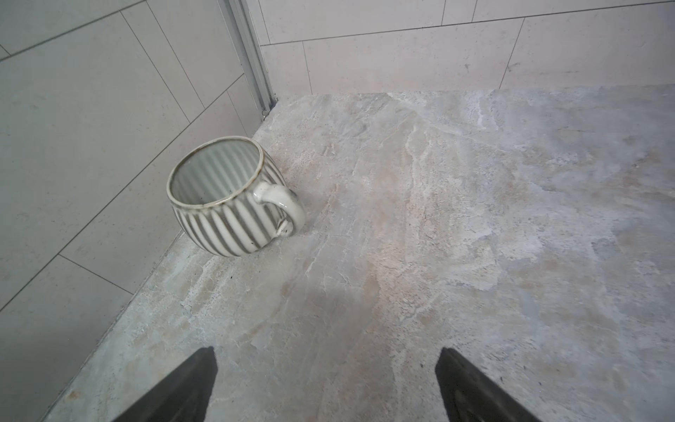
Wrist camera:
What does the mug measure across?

92 mm

